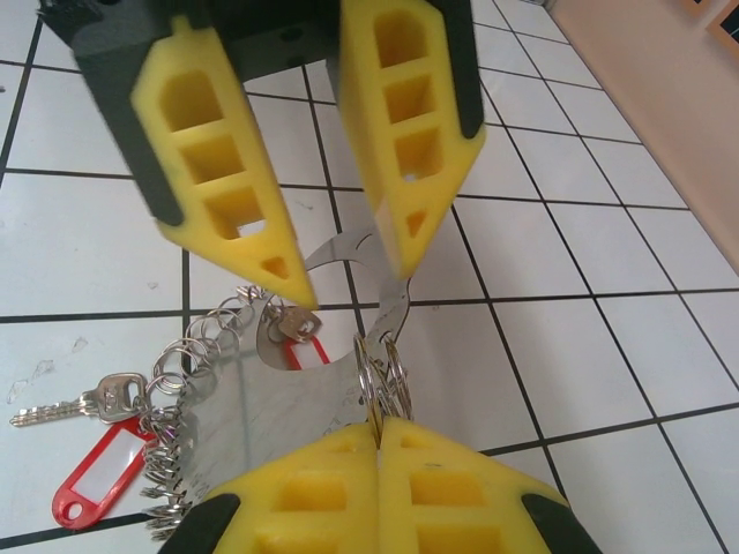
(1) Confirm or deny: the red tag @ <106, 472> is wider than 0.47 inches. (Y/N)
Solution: Y
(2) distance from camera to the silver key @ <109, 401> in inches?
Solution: 8.4
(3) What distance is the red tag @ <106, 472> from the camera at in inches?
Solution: 7.9
